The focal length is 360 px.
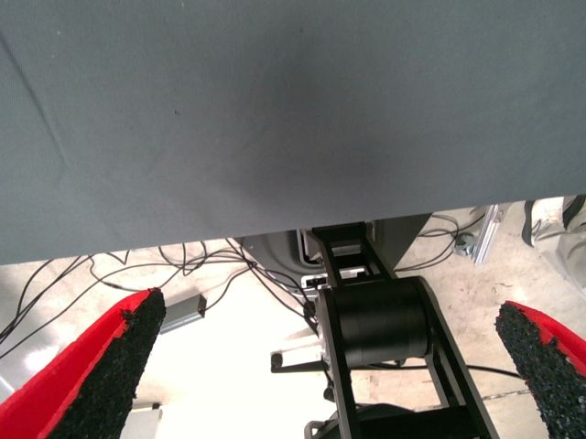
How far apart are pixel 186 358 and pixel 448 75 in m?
1.651

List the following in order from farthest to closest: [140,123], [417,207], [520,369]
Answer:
1. [417,207]
2. [140,123]
3. [520,369]

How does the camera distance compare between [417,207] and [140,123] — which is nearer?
[140,123]

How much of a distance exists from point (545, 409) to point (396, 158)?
162mm

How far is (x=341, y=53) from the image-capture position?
0.182 metres

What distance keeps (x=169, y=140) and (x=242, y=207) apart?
0.194 ft

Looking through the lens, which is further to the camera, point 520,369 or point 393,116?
point 393,116

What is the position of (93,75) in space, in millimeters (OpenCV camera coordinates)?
(-103, -74, 177)

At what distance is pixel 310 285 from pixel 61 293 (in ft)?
3.092

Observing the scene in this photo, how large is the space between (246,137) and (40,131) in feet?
0.362

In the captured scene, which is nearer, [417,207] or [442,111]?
[442,111]

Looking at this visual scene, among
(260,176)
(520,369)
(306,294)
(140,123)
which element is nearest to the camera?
(520,369)

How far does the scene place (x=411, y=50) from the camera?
18.4 cm

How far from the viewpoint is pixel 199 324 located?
1.466 m

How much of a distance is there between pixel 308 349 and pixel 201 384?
553mm

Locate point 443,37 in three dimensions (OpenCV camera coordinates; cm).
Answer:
(7.4, -9.6, 18.2)

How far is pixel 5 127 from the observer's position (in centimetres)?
18.7

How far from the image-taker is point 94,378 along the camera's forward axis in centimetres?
6.5

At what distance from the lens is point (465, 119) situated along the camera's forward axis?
20.8 centimetres

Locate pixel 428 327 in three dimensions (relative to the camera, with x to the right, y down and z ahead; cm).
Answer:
(18.3, 14.9, 50.4)

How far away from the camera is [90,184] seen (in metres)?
0.209

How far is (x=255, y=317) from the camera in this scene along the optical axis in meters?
1.466

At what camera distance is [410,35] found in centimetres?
18.0
